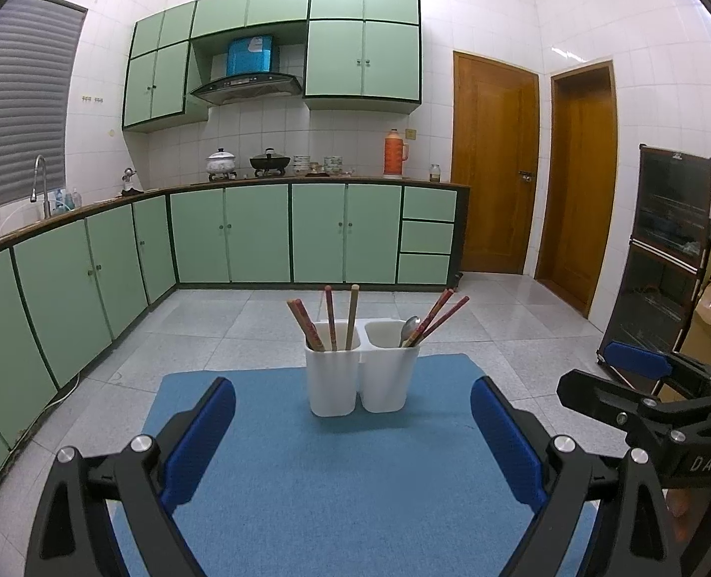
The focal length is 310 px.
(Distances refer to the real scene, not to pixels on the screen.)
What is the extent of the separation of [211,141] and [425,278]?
2.097m

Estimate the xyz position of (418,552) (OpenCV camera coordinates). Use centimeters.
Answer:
(6.4, 26.5, 21.8)

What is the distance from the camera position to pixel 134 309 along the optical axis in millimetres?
1514

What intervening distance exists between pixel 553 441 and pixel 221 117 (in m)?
2.809

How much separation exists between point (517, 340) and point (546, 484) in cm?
178.6

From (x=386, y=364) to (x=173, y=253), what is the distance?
218.0 centimetres

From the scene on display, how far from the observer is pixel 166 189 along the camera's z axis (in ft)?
6.011

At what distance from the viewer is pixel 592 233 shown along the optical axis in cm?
191.5

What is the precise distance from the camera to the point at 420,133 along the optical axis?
2.272 m

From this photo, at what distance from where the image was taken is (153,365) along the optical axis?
1229 millimetres

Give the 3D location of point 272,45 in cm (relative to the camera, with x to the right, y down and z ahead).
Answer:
(-62.9, -188.2, 174.9)

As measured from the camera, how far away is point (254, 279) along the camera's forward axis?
6.984 feet

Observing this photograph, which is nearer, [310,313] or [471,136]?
[310,313]

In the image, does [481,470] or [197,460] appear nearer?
[197,460]

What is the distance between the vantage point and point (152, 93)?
1.609 metres

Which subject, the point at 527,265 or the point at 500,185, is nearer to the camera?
the point at 500,185

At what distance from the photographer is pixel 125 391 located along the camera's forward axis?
1.026 meters

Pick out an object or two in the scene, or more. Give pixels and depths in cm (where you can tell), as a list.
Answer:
- dark glass-door cabinet (671, 272)
- blue mat (342, 496): 28.9 cm
- white two-compartment utensil holder (362, 376): 40.2 cm
- grey tiled floor (232, 322): 168.1 cm
- metal spoon (409, 329)
